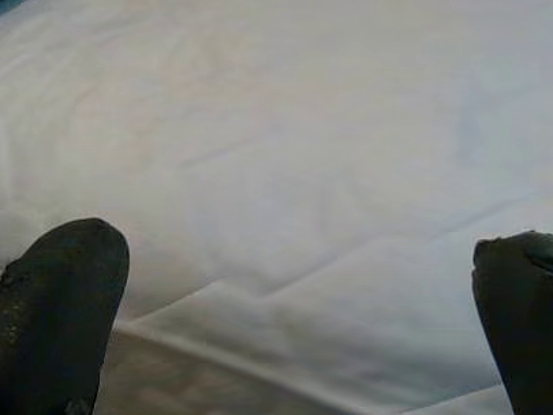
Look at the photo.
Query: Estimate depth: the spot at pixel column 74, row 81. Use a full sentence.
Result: The camera sees the spot at pixel column 74, row 81 at a depth of 54 cm.
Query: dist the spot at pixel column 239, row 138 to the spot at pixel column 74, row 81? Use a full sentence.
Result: The direct distance between the spot at pixel column 239, row 138 and the spot at pixel column 74, row 81 works out to 21 cm.
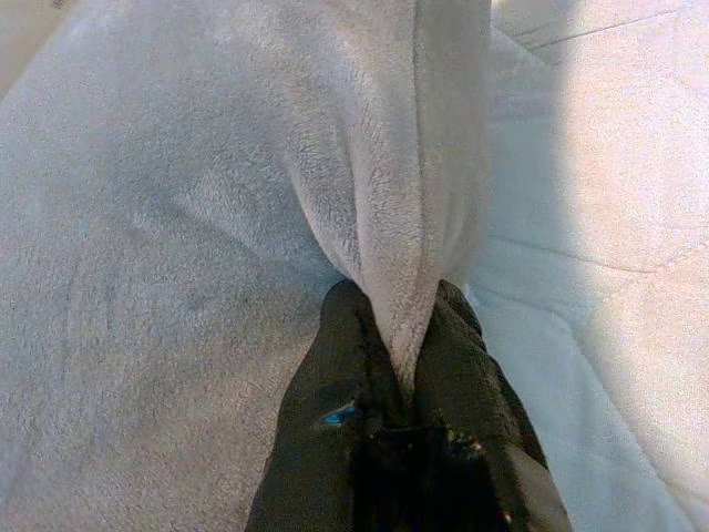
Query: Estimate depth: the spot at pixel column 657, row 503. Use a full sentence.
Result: The camera sees the spot at pixel column 657, row 503 at a depth of 13 cm.
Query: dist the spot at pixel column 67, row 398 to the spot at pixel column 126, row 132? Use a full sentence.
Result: The direct distance between the spot at pixel column 67, row 398 and the spot at pixel column 126, row 132 works out to 6 cm.
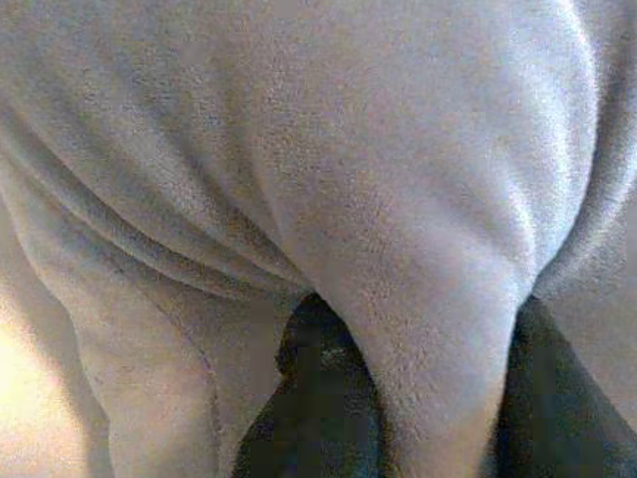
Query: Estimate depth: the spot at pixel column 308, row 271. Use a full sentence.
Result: The camera sees the spot at pixel column 308, row 271 at a depth of 8 cm.
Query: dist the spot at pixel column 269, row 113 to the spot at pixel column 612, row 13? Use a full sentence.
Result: The direct distance between the spot at pixel column 269, row 113 and the spot at pixel column 612, row 13 works out to 5 cm.
